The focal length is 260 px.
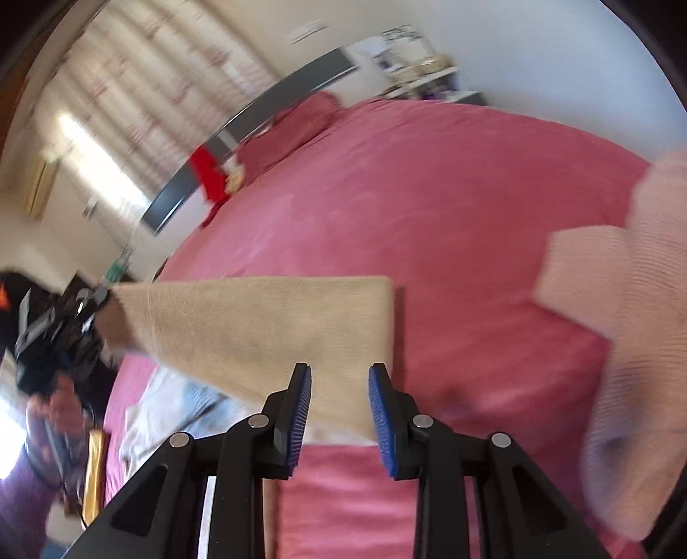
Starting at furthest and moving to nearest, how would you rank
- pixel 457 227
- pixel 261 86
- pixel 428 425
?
pixel 261 86, pixel 457 227, pixel 428 425

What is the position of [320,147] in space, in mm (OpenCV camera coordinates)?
(-62, -603, 939)

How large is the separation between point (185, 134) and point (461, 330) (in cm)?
203.3

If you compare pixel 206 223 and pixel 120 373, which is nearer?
pixel 120 373

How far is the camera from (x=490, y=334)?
0.17 meters

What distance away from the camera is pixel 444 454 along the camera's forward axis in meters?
0.06

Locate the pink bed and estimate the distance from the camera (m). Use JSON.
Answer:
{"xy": [430, 181], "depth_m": 0.345}

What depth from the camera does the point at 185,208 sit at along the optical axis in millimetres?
1687

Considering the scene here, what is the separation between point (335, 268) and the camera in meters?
0.34

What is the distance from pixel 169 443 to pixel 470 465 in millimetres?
95

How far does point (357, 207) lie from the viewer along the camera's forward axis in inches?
16.18

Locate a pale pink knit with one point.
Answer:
(623, 327)

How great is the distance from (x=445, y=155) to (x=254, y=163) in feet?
4.62

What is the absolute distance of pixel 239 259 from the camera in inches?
23.37

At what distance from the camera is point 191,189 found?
1613 millimetres

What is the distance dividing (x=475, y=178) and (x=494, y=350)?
0.25 metres

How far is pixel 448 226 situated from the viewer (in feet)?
0.88

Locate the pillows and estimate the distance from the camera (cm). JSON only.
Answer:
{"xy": [296, 129], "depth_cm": 133.3}

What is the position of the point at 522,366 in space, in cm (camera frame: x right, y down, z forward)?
(12.4, 4.5, 14.1)
